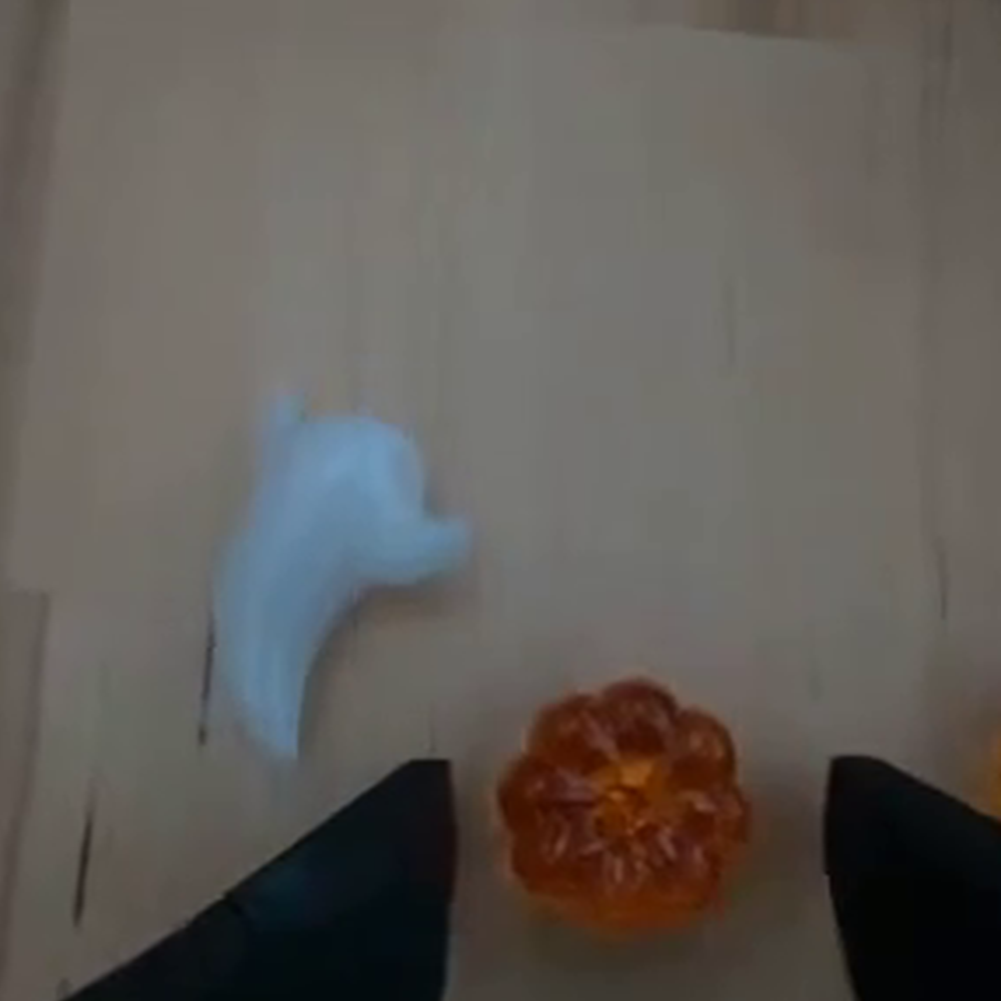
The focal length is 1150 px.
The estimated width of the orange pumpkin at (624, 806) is 2.1 centimetres.
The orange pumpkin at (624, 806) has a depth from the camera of 9.9 centimetres.
